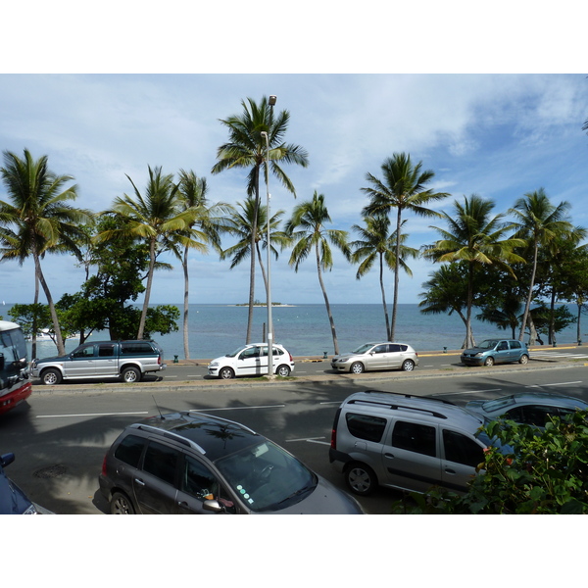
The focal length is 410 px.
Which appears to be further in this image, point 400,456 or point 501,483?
point 400,456

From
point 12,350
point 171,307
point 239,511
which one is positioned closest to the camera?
point 239,511

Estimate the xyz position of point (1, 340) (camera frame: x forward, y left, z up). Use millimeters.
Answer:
(9938, 7085, -1127)

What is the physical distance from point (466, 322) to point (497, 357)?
12746 millimetres

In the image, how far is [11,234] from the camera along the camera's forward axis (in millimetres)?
23781

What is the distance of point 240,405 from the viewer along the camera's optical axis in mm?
12695

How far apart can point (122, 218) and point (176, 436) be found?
2328cm

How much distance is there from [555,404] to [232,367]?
1272cm

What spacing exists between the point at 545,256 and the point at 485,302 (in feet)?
22.5

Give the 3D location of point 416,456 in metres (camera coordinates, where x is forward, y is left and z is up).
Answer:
(6.23, -1.87, -2.46)

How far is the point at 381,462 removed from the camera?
646 cm

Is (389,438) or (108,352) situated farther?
(108,352)

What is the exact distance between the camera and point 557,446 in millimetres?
2744

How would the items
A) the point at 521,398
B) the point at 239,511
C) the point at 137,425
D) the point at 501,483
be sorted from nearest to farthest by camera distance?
the point at 501,483 → the point at 239,511 → the point at 137,425 → the point at 521,398

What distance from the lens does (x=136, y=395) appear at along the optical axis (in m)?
13.9

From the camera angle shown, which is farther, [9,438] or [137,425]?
[9,438]

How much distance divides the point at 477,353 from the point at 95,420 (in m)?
19.0

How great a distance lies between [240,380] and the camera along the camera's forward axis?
1628 cm

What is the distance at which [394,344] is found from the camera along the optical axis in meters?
20.2

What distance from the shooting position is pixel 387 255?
33.7 m

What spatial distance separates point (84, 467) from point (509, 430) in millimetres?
7431

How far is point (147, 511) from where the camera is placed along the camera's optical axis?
4996 millimetres

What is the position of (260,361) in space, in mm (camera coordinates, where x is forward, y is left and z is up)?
(18219, 1501, -2981)
